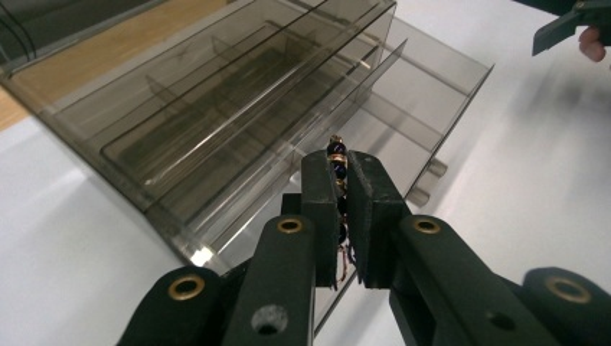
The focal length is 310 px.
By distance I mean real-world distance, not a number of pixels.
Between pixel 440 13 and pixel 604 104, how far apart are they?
22.1 cm

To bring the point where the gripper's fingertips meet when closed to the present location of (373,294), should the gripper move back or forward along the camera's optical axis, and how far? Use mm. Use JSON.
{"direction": "forward", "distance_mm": 108}

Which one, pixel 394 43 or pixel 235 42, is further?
pixel 235 42

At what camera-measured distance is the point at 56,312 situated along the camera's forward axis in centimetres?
20.1

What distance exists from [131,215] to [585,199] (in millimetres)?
385

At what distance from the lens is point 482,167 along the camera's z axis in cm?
28.8

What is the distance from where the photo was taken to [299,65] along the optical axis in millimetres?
191

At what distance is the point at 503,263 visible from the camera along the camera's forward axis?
23.9cm

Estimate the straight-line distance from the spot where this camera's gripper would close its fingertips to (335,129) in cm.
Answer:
18.0

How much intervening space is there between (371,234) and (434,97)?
0.990 feet

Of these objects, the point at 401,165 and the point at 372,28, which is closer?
the point at 372,28

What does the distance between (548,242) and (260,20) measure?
0.325 meters

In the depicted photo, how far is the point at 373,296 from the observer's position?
21.9 cm

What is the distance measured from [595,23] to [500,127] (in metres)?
0.112

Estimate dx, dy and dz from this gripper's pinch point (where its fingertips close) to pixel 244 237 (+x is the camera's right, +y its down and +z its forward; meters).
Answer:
(-0.056, 0.046, 0.125)

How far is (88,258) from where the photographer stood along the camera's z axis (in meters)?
0.220

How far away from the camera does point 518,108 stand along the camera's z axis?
1.102ft

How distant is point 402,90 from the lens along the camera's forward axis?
33.9 centimetres

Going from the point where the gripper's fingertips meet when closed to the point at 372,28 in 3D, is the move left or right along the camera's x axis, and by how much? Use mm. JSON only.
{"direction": "right", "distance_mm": 45}

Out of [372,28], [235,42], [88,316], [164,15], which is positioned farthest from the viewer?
[164,15]

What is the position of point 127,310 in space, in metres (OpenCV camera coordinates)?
(-0.117, 0.090, 0.204)

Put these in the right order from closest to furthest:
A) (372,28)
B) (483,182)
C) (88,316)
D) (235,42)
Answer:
(88,316)
(372,28)
(483,182)
(235,42)

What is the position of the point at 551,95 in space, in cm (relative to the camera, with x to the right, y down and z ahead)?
(27.7, -8.7, 35.0)

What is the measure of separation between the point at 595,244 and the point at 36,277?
42.2 cm

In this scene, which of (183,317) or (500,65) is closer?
(183,317)

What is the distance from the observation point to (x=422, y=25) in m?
0.410

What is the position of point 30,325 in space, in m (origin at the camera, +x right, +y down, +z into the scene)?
(-0.173, 0.096, 0.196)
